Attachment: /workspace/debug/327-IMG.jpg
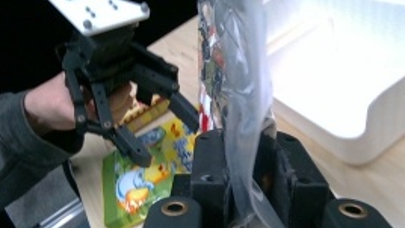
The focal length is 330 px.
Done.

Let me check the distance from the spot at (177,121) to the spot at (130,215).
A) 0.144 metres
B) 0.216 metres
A
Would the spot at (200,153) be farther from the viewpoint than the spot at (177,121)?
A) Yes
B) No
B
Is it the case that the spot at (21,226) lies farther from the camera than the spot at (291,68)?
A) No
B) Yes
B
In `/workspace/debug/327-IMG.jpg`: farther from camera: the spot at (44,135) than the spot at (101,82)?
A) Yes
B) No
A
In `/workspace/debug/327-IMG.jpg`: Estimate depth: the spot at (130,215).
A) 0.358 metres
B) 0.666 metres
A
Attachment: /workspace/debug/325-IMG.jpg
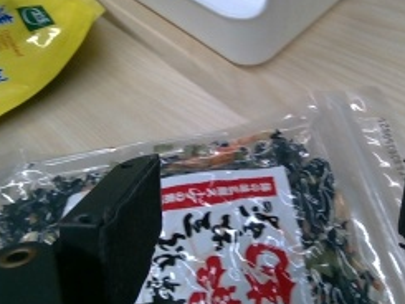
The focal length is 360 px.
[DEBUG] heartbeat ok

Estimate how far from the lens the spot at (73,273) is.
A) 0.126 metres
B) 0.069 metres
B
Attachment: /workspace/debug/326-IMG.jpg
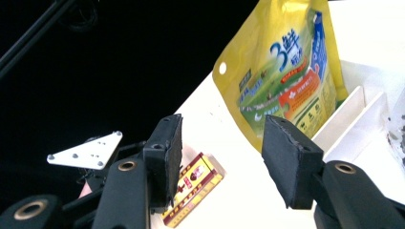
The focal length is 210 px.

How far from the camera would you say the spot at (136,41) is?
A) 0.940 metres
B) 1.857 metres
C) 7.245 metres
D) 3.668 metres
A
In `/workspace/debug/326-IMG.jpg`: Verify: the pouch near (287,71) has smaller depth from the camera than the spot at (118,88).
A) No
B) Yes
B
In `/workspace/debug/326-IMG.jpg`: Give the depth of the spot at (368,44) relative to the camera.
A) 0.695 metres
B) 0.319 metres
B
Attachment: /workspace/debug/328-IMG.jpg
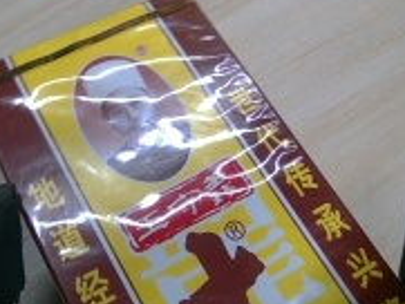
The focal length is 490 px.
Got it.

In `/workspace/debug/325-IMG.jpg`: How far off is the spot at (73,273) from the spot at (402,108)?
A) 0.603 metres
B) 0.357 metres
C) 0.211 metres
C
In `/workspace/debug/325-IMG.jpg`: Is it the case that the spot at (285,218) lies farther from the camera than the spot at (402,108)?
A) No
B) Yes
A
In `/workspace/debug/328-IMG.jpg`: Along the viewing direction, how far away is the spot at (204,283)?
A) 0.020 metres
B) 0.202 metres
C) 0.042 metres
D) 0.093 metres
D
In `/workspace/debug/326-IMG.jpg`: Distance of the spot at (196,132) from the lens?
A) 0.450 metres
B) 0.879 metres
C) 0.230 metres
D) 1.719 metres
A
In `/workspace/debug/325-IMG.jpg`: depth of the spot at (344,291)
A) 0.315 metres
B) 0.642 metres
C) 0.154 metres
C
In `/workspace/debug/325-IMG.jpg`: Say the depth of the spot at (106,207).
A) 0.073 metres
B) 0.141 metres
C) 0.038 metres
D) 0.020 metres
A
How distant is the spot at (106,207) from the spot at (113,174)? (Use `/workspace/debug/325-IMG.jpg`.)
0.017 metres
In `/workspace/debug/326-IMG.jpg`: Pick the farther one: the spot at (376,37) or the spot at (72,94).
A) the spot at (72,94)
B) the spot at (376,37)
A
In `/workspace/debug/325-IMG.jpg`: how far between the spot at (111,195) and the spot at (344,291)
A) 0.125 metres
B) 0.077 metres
A
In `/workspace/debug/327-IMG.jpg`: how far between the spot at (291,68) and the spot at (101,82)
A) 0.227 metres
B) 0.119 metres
A
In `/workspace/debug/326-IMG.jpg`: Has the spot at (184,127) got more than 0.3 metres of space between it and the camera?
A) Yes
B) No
A
